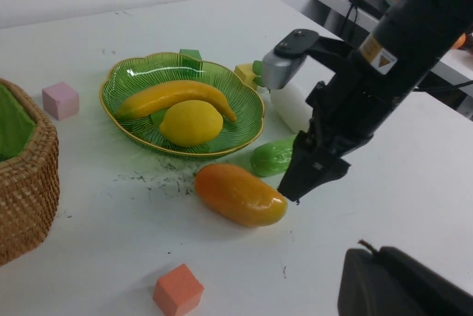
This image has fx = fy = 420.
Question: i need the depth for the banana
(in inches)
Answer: approx. 24.7 in

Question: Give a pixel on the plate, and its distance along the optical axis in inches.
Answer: x=127, y=79, 26.1 in

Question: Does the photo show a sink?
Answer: nope

